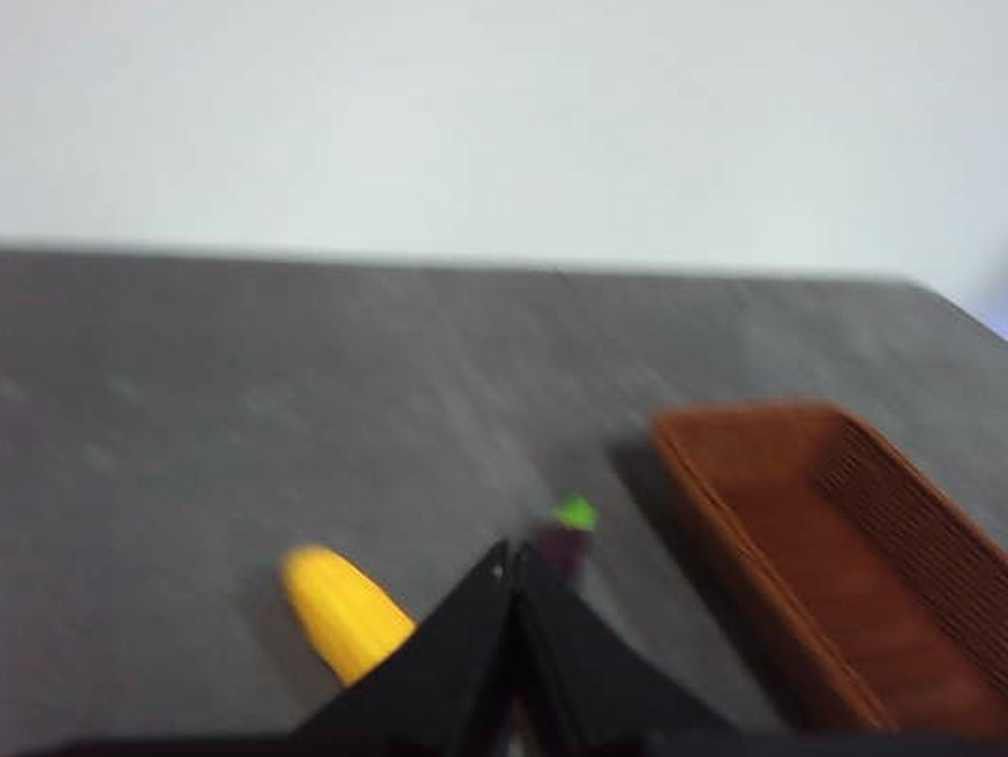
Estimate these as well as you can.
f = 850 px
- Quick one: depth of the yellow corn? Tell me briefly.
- Approximately 16.5 in.
